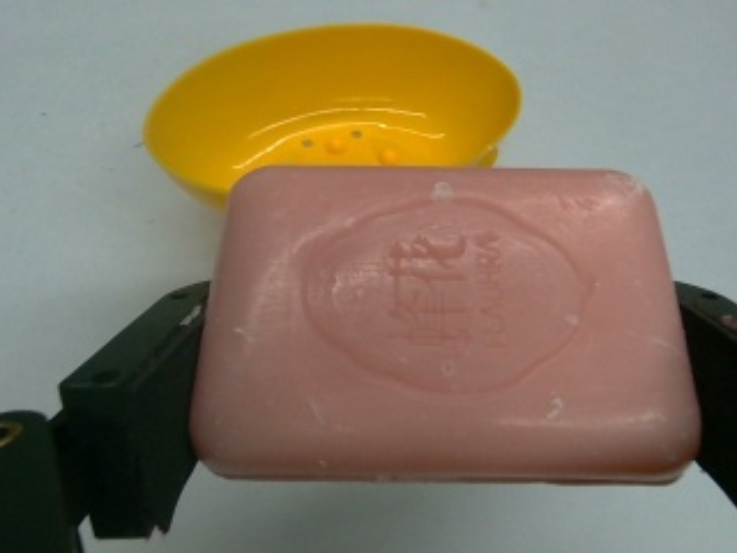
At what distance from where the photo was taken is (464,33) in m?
0.279

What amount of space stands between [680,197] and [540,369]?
22.1 cm

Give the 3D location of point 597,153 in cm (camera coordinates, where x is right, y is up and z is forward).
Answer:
(11.5, 6.2, 24.6)

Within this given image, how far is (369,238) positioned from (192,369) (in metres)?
0.032

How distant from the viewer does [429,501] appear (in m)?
0.163

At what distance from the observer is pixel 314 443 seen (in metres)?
0.064

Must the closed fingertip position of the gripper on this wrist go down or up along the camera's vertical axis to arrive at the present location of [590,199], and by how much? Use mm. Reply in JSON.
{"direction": "up", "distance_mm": 18}

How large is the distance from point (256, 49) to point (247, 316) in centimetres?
13.9

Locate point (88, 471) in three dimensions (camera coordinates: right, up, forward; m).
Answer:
(-0.035, -0.024, 0.063)

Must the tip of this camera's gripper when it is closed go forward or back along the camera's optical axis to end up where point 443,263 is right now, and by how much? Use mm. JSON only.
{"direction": "back", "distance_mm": 40}

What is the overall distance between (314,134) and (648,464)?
162 mm

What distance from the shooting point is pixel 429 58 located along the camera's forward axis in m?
0.190

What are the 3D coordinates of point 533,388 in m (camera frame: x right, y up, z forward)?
(0.022, -0.015, 0.066)

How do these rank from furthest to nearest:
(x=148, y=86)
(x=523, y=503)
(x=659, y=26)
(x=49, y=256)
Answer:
(x=659, y=26) → (x=148, y=86) → (x=49, y=256) → (x=523, y=503)

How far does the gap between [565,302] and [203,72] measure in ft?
0.492

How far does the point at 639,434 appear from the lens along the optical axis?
6.4cm

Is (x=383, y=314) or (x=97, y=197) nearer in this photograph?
(x=383, y=314)

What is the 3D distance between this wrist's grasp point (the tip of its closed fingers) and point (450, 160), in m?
0.093

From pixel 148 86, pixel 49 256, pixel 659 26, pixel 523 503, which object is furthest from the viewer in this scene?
pixel 659 26

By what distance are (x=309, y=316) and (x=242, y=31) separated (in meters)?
0.238

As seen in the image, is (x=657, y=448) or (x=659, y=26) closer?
(x=657, y=448)

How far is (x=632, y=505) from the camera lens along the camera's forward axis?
16.8 centimetres

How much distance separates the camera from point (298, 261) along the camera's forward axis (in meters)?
0.073

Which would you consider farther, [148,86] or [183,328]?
[148,86]

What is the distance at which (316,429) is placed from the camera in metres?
0.065

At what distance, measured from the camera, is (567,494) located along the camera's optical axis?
16.8 cm

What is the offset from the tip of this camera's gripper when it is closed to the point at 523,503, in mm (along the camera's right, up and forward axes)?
(38, -70, 53)
